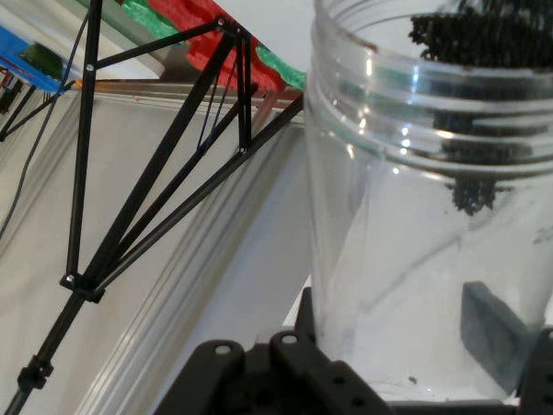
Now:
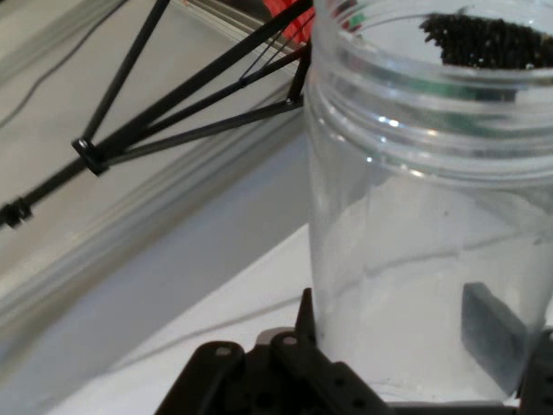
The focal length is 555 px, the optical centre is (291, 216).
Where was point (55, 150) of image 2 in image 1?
hidden
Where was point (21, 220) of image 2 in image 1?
[46, 377]
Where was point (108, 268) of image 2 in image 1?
[155, 381]
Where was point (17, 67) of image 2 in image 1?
[15, 224]
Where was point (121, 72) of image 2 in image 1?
[76, 195]
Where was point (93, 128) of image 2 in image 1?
[74, 259]
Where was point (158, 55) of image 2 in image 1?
[129, 156]
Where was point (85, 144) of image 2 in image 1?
[72, 279]
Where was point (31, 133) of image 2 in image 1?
[49, 279]
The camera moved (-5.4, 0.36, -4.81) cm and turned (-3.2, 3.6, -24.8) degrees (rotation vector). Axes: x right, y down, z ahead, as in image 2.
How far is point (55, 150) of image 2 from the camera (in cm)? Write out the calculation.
Match in image 1: hidden, so can't triangulate
Depth ≈ 177.4 cm
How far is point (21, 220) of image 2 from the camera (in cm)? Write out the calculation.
Match in image 1: (46, 377)
Lens distortion: small
With the camera's turn undone = (46, 377) rotated by (3.2, -3.6, 24.8) degrees = (-34, 222)
Shift in x = -34 − 21 = -55 px
Pixels from centre = -34 − 291 = -325 px
Depth = (focal length × move right − pixels from centre × move ahead) / shift = (555 × (-5.4) − (-325) × (-4.81)) / (-55) = (-2997 − 1563.25) / (-55) = -4560.25 / (-55) = 82.9 cm
